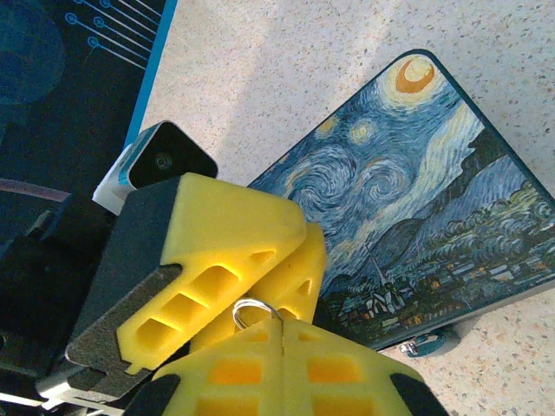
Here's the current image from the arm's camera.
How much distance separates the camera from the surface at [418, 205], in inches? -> The surface at [418, 205] sits about 6.2 in away.
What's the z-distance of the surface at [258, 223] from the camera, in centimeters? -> I'd estimate 9.4 cm.
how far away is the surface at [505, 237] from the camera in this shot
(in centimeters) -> 13.2 cm, roughly.
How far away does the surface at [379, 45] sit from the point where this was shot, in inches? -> About 11.2 in from the camera.
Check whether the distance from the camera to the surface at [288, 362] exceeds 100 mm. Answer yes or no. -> No
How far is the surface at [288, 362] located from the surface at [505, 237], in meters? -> Somewhere around 0.110 m.
